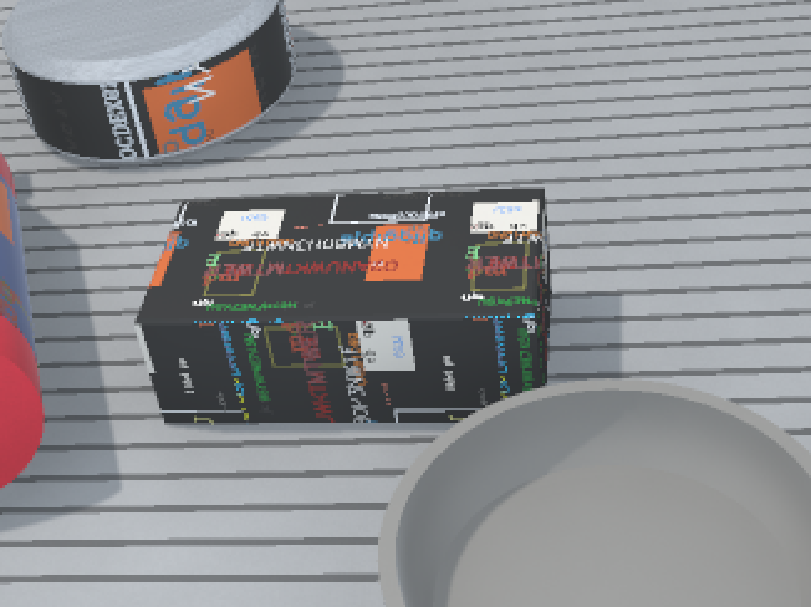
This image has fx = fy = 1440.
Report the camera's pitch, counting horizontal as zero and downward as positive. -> 39°
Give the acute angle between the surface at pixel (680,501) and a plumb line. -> 90°
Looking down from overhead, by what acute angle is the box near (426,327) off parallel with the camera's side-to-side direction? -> 6°
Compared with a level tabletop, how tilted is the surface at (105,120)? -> 90°
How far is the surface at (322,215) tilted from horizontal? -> 0°
